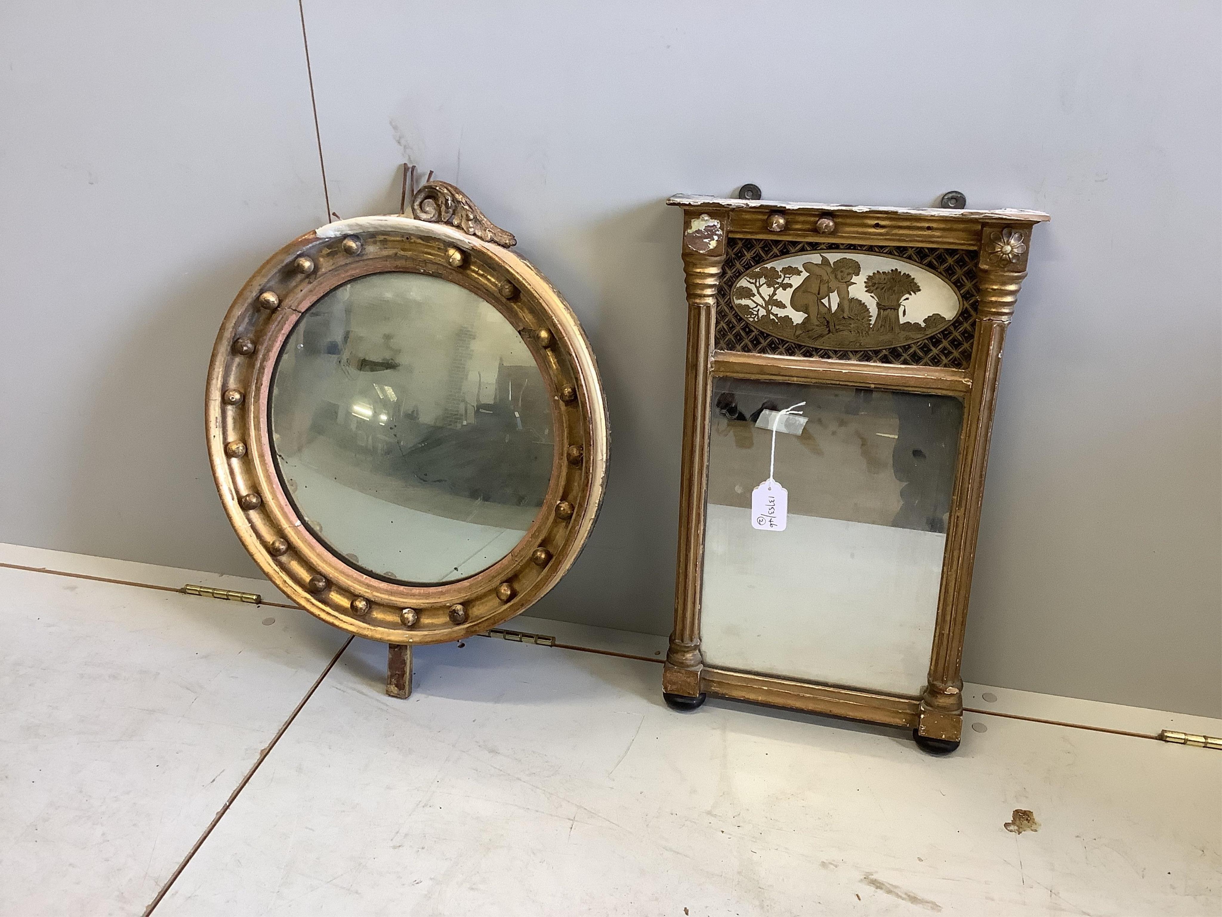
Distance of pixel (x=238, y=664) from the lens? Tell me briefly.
Roughly 4.6 ft.
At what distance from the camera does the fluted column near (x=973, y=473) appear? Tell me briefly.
Looks like 3.9 ft.
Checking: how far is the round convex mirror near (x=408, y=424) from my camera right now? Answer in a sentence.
It's about 4.3 ft away.
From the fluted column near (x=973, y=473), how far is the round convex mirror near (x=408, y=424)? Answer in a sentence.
That's roughly 1.9 ft.
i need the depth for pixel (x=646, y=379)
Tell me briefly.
Depth: 4.3 ft.
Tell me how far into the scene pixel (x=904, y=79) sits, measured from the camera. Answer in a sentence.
Its depth is about 3.8 ft.
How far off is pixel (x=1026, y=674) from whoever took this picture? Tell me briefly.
Looks like 4.4 ft.
